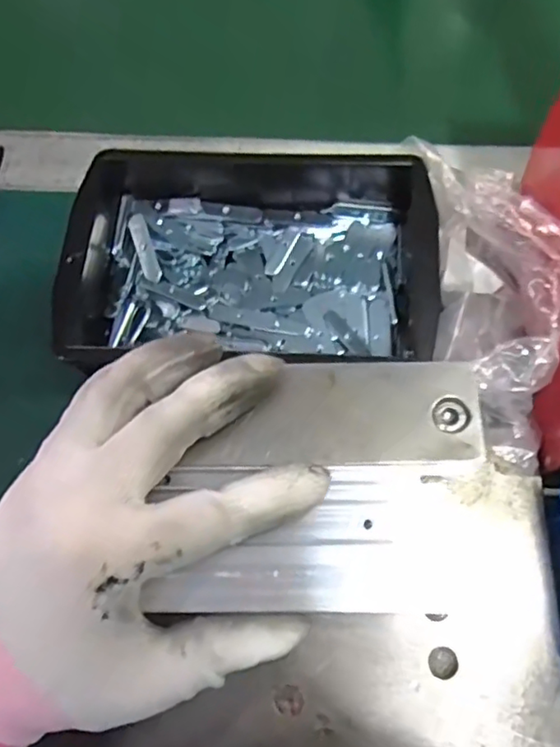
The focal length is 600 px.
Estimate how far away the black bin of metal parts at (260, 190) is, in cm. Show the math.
Endpoints: (58, 261), (438, 261)
Physical size ≈ 23.1 cm
Size in the image = 438 - 58 = 380 px
Distance = focal length × physical size / size in the image = 600 × 23.1 / 380 = 36.5 cm
